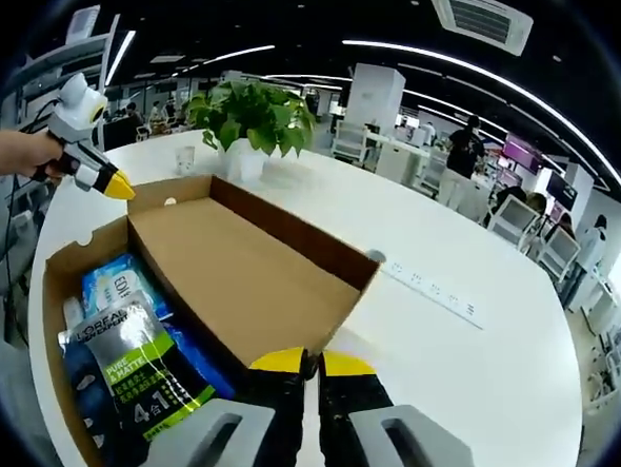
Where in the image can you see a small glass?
(183, 161)

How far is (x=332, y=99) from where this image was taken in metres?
5.246

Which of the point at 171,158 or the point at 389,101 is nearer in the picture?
the point at 171,158

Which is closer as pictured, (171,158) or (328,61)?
(171,158)

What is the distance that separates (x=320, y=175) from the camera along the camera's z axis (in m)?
0.764

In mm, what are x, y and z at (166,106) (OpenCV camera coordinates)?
(-3645, -3290, 4141)

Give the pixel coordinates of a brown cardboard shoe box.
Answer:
(59, 279)

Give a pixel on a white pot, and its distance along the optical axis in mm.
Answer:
[245,162], 590 mm

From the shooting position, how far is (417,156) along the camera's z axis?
9.158 feet

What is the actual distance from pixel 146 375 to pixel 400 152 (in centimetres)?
318.8

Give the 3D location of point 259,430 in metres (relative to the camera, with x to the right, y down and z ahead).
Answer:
(-0.014, 0.054, 0.043)

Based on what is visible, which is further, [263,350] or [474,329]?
[474,329]

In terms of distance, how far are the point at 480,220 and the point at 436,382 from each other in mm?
2823

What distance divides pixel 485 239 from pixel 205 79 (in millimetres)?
7211

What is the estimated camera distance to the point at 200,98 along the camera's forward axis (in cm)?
47.6

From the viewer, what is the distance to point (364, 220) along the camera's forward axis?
1.715 ft

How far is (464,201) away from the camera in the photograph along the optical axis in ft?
7.534

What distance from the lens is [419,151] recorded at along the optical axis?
2843mm

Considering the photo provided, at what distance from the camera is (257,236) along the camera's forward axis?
0.258m

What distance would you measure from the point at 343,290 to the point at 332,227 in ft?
0.879

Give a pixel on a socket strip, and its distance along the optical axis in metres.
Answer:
[424,281], 0.361 metres
